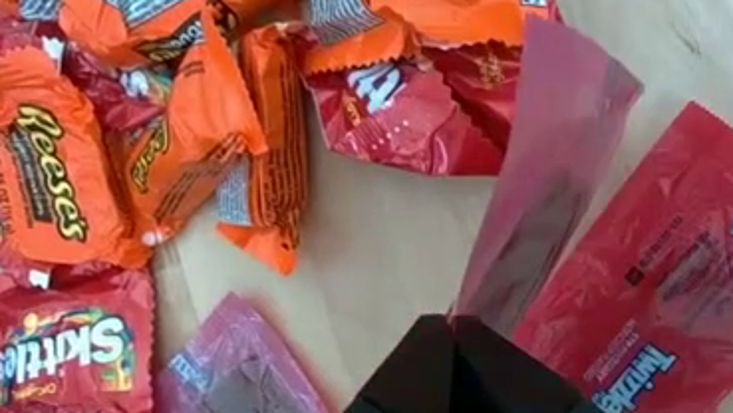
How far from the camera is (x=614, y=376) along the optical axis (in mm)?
155

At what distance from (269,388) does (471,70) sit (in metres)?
0.115

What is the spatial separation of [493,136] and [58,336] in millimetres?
162

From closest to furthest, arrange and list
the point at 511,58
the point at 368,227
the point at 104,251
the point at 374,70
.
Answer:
1. the point at 511,58
2. the point at 374,70
3. the point at 368,227
4. the point at 104,251

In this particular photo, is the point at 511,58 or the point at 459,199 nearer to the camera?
the point at 511,58

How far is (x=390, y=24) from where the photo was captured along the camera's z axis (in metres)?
0.160

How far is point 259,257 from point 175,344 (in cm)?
5.2

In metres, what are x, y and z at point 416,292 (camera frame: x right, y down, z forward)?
(0.014, 0.025, 0.181)

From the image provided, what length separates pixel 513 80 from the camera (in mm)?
145

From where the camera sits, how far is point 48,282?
23.0 centimetres

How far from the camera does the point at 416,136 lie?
0.517 feet

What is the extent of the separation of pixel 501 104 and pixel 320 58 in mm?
57

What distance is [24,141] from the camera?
21.0 cm

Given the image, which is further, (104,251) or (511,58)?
(104,251)

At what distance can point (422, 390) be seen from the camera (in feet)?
0.242

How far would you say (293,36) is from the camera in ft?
0.593

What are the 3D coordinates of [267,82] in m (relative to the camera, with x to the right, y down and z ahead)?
(-0.027, -0.034, 0.176)
